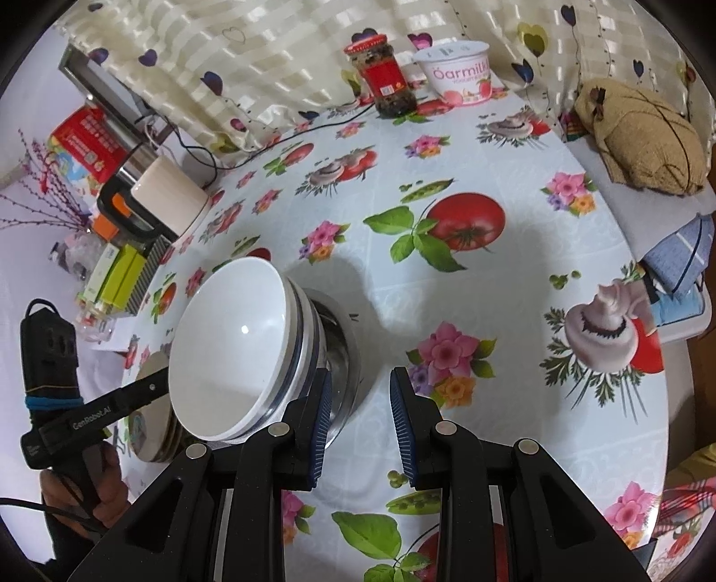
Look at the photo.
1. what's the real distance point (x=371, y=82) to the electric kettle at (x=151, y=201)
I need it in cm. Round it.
46 cm
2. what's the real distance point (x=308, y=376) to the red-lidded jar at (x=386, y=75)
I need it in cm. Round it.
39 cm
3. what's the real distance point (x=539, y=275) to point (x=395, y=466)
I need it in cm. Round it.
16 cm
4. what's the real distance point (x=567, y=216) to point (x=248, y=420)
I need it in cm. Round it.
26 cm
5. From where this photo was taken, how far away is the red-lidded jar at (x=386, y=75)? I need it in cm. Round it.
28 cm
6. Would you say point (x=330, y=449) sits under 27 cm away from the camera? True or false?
true
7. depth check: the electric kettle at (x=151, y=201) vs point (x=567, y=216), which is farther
the electric kettle at (x=151, y=201)
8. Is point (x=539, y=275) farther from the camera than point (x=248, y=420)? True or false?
true
